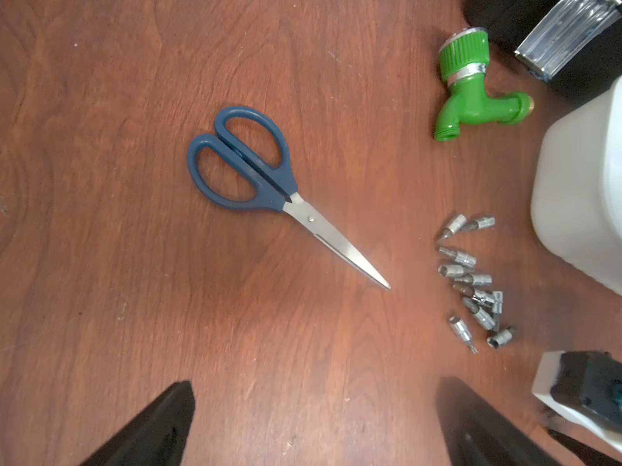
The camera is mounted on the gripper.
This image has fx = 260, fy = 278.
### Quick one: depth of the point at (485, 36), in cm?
Somewhere near 21.6 centimetres.

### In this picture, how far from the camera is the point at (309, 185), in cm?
I'd say 19.5 centimetres.

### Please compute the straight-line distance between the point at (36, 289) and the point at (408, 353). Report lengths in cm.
Looks like 23.9 centimetres.

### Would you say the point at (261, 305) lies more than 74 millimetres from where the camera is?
Yes

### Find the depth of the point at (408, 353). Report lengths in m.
It's roughly 0.199 metres from the lens.

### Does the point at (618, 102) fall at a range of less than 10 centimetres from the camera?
No

